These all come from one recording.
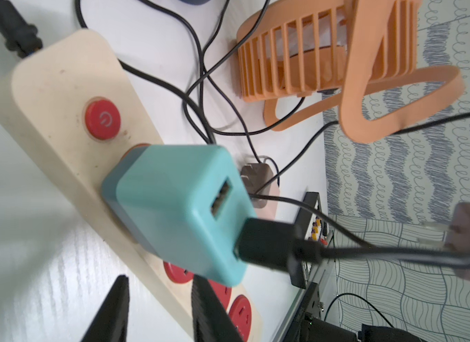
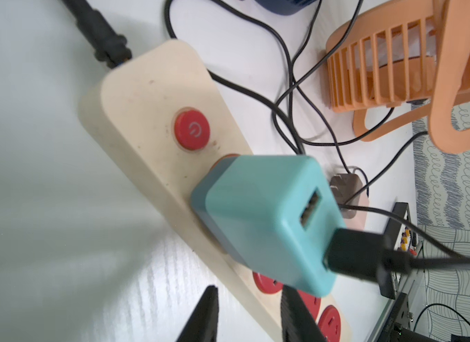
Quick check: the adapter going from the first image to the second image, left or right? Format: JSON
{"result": "right"}

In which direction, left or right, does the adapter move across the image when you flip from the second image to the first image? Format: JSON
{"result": "left"}

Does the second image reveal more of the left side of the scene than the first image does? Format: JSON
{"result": "yes"}

